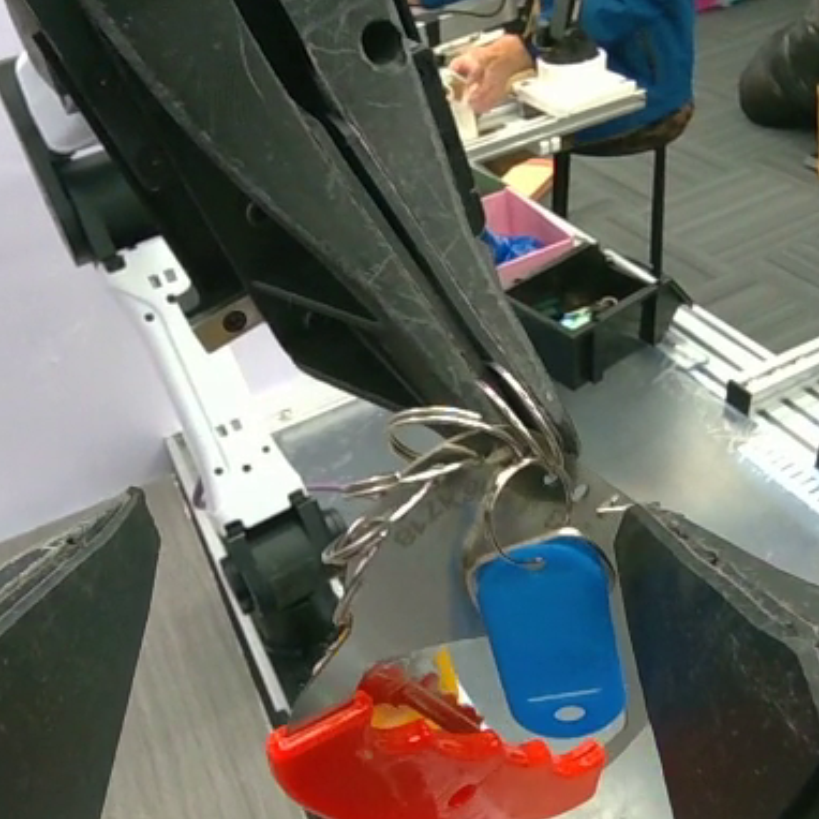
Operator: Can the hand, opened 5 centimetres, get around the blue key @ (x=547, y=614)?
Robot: Yep
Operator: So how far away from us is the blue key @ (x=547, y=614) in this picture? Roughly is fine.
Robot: 0.14 metres
